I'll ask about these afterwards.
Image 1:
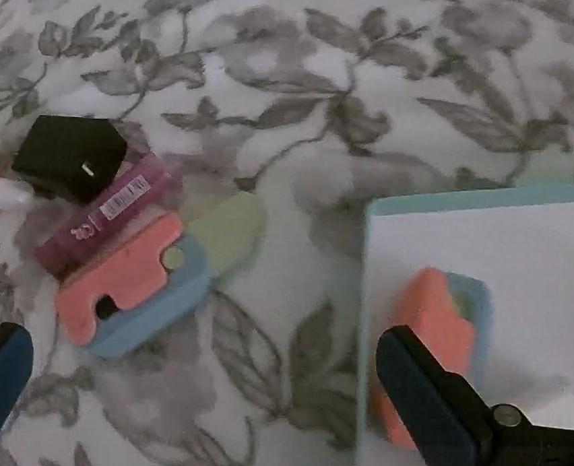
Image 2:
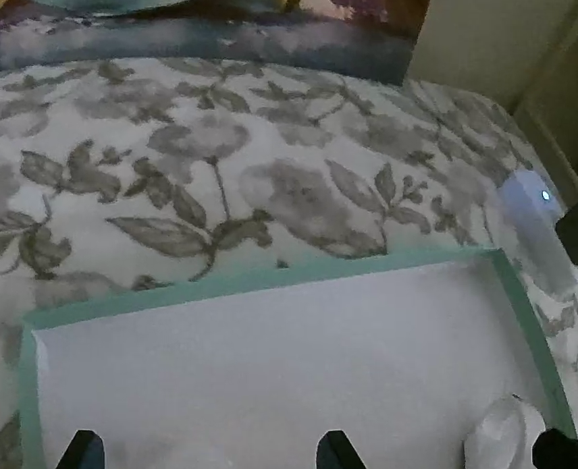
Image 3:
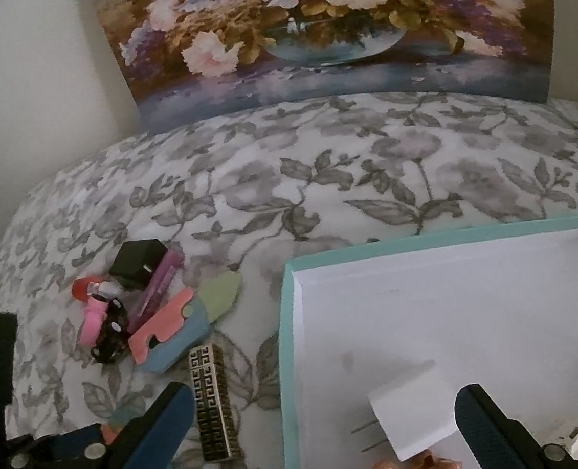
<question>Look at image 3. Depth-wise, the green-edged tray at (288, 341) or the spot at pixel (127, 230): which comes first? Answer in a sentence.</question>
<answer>The green-edged tray at (288, 341) is closest.</answer>
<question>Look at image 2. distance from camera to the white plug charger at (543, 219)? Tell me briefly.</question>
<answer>Close to 0.316 metres.</answer>
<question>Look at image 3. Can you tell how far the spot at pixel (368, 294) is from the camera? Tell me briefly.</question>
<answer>0.198 metres from the camera.</answer>
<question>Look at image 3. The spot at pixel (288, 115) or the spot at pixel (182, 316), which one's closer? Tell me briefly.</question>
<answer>The spot at pixel (182, 316).</answer>
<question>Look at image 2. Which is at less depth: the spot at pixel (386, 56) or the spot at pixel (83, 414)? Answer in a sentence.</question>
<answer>I'd say the spot at pixel (83, 414).</answer>
